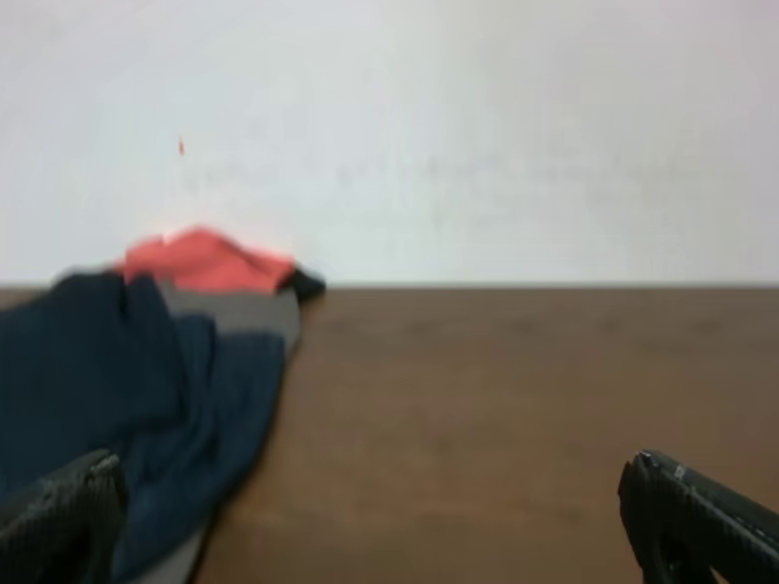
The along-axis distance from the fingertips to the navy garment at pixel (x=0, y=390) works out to 23 centimetres.
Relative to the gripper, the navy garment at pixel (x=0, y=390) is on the left.
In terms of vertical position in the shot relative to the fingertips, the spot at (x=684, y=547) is further down.
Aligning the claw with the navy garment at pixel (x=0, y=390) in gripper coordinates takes 27 centimetres left and 15 centimetres down.
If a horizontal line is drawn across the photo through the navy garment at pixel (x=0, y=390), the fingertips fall below it.
